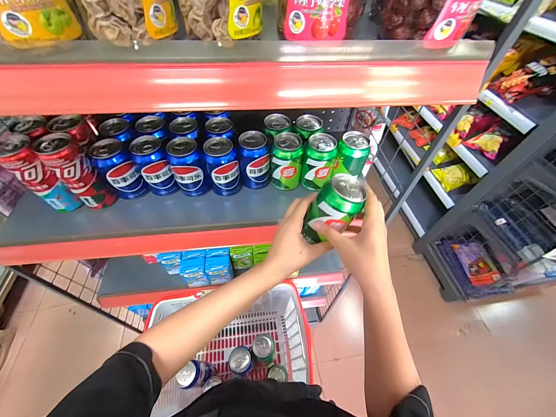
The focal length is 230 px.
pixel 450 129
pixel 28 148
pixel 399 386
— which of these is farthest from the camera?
pixel 28 148

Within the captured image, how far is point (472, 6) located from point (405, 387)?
0.402 metres

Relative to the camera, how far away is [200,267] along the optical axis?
638 mm

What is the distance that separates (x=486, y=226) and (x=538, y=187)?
26.3 cm

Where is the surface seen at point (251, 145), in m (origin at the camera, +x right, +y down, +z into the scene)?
(-0.050, -0.118, 0.443)

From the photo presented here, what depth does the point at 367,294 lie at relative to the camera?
0.952 feet

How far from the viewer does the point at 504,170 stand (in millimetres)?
1006

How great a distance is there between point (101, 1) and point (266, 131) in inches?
12.33

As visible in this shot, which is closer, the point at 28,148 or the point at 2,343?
the point at 28,148

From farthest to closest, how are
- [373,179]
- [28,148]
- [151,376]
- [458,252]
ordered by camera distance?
[458,252] → [373,179] → [28,148] → [151,376]

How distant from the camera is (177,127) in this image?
46.5 cm

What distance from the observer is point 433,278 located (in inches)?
58.83

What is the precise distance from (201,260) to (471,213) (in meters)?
1.322

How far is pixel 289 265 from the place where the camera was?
0.332 m

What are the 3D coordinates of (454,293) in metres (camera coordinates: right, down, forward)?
(1.017, 0.488, 1.357)

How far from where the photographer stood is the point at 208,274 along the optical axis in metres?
0.652

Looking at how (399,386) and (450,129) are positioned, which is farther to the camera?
(450,129)

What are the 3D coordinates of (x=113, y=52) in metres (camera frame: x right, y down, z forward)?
(-0.165, -0.156, 0.235)

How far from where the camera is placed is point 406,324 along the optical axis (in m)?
1.585

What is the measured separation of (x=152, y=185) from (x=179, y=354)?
1.036 ft

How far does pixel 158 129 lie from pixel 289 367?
0.802 metres

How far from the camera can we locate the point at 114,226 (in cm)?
51.2

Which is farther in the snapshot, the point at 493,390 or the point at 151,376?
the point at 493,390
